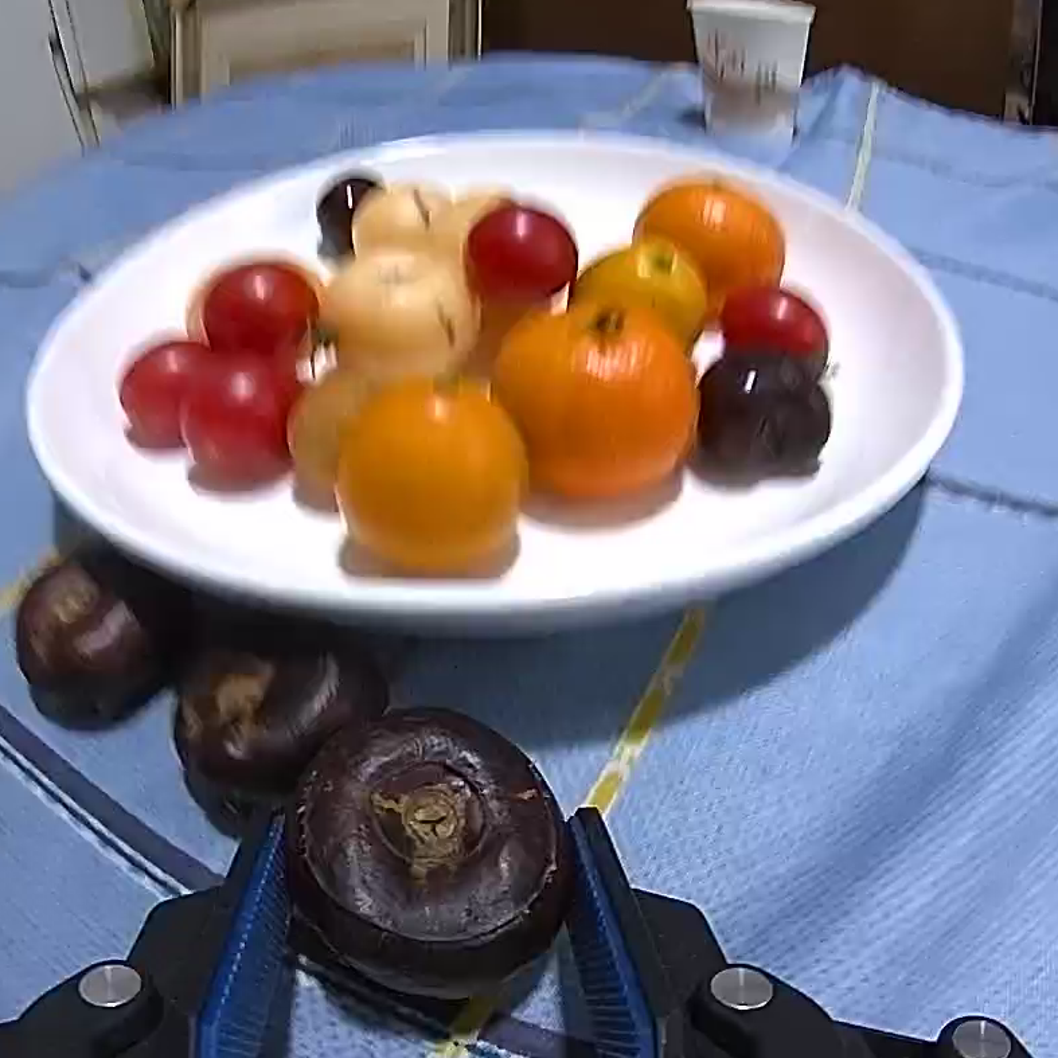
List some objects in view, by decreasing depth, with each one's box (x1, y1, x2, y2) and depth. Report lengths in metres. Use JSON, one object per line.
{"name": "pale yellow fruit", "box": [351, 183, 450, 255], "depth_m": 0.244}
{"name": "pale yellow fruit", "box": [429, 188, 514, 272], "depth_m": 0.222}
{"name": "red cherry tomato", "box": [118, 339, 215, 448], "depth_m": 0.203}
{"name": "pale yellow fruit", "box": [320, 250, 479, 379], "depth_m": 0.201}
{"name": "red cherry tomato", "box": [199, 259, 319, 356], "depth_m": 0.198}
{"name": "red cherry tomato", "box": [465, 202, 579, 302], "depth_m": 0.194}
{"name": "red cherry tomato", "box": [719, 288, 829, 370], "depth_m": 0.188}
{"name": "red cherry tomato", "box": [180, 352, 302, 487], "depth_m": 0.188}
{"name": "pale yellow fruit", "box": [288, 367, 386, 507], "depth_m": 0.182}
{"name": "white plate", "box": [27, 133, 963, 632], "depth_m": 0.180}

